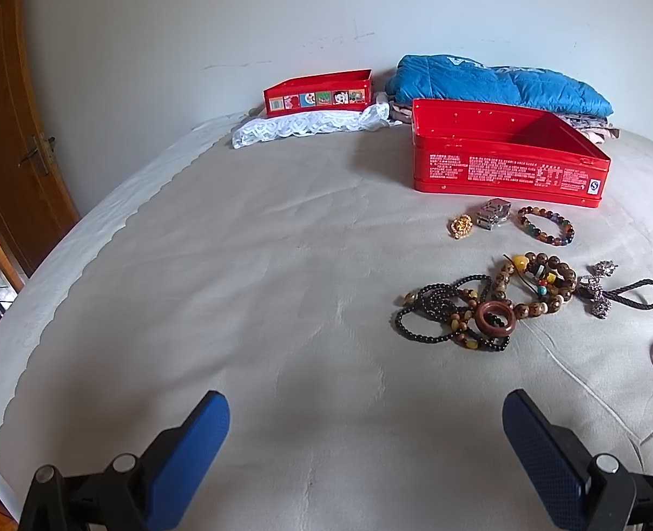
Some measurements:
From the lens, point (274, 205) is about 386 millimeters away.
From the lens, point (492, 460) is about 137 millimeters away.
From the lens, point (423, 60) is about 602 millimeters away.
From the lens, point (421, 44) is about 713 millimeters away.
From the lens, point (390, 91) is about 640 millimeters away.
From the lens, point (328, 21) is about 717 millimeters away.
